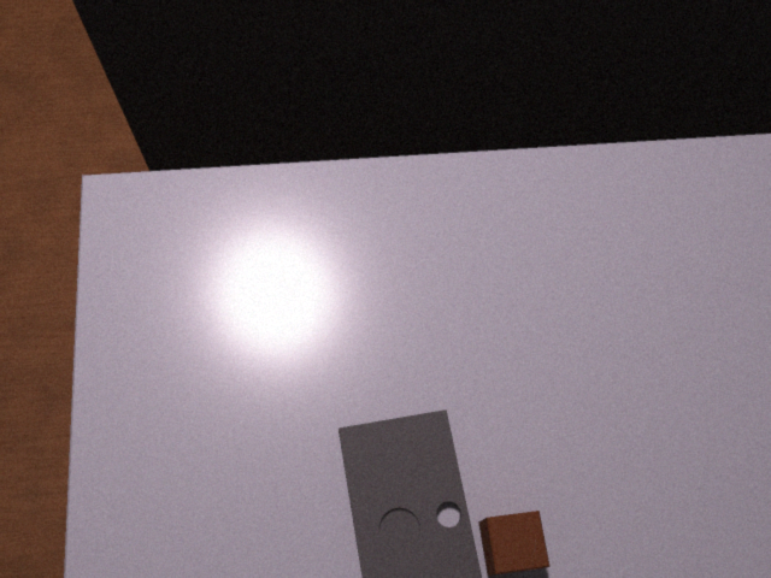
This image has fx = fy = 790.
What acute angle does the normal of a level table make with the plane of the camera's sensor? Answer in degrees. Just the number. 68
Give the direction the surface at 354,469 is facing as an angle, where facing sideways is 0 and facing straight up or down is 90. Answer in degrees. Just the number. 90
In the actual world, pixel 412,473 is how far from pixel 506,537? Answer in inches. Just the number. 3.6
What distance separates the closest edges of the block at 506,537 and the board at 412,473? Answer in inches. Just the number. 0.2
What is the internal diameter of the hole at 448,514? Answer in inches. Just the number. 0.8
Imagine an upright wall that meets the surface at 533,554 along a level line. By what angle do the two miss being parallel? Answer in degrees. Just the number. 90
